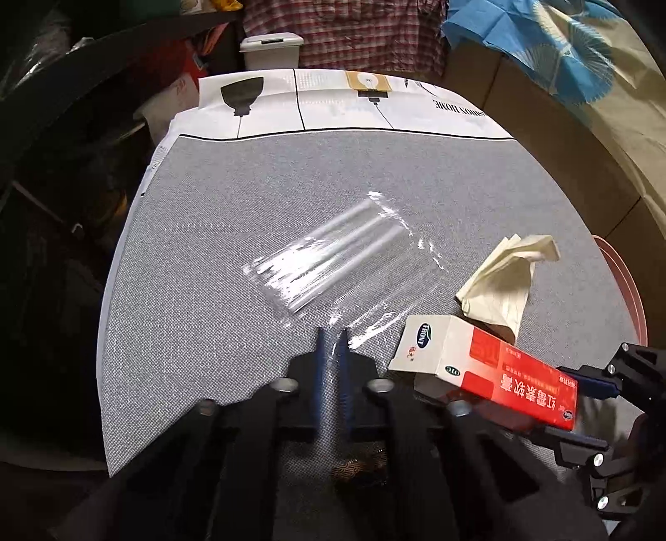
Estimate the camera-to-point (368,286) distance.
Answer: Point (368,286) lies at roughly 14 centimeters from the camera.
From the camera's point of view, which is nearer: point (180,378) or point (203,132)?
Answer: Between point (180,378) and point (203,132), the lens is nearest to point (180,378).
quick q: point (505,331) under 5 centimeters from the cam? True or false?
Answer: False.
